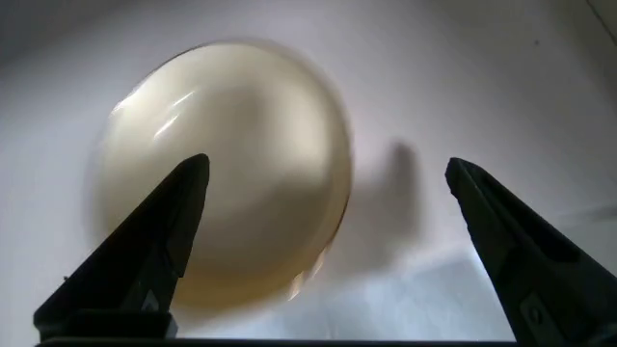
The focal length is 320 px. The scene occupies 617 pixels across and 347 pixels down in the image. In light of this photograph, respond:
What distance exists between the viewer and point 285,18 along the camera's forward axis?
26.3cm

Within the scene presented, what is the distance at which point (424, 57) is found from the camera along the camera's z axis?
22.4 centimetres

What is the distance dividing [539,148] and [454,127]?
0.162 feet

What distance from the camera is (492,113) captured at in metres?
0.202

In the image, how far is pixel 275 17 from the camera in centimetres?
26.5

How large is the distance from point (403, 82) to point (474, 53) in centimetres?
5.0

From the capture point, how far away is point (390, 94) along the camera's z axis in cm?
22.3

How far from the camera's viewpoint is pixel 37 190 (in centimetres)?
27.3

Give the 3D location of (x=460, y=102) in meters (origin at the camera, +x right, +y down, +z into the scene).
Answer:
(0.104, -0.047, 0.209)

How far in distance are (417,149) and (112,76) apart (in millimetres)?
266

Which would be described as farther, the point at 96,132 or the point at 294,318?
the point at 96,132

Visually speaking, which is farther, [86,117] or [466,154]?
[86,117]

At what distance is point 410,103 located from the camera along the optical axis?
0.218m

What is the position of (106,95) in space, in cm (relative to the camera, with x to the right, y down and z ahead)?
(-17.7, -6.9, 28.1)

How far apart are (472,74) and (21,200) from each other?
37.5 cm

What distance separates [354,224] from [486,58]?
0.142 m

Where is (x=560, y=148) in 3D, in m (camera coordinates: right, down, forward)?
(0.149, -0.014, 0.181)

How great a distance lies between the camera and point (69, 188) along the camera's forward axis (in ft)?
0.887

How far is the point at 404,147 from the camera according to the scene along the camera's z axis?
21.1 cm

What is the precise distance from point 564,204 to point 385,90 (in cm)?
12.9
